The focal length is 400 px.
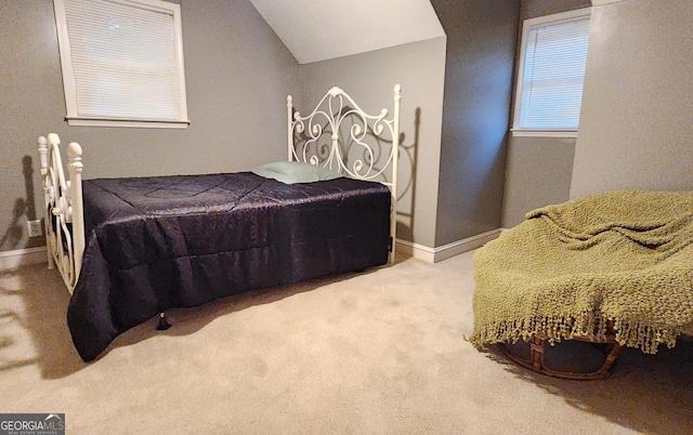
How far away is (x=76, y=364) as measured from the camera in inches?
64.1

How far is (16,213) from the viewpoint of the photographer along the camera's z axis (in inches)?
106

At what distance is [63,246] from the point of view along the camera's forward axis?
7.32 feet

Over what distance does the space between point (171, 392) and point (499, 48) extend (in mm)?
3158

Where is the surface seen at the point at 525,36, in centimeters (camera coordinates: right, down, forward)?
(144, -145, 321)

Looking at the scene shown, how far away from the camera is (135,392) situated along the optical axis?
4.83 ft

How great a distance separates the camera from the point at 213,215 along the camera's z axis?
6.64 ft

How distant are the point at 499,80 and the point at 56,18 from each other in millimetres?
3189

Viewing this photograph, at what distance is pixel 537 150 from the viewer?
3.25 metres

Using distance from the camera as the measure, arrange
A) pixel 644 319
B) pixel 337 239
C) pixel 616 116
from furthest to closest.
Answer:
pixel 337 239, pixel 616 116, pixel 644 319

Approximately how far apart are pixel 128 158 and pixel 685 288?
3326 millimetres

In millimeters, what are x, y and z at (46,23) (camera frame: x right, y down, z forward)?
(-1959, -1267, 2611)

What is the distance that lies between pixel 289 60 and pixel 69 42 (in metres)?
1.77

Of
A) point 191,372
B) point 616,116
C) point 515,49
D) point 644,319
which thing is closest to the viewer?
point 644,319

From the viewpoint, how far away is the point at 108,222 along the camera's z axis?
1717mm

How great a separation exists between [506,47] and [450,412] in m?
2.86

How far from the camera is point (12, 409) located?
4.45ft

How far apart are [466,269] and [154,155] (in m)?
2.55

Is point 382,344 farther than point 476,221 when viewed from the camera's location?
No

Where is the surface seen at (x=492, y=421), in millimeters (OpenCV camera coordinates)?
(489, 685, 1345)

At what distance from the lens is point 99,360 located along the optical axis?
1.66 meters

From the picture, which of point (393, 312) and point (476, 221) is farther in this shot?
point (476, 221)

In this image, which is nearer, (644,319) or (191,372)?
(644,319)
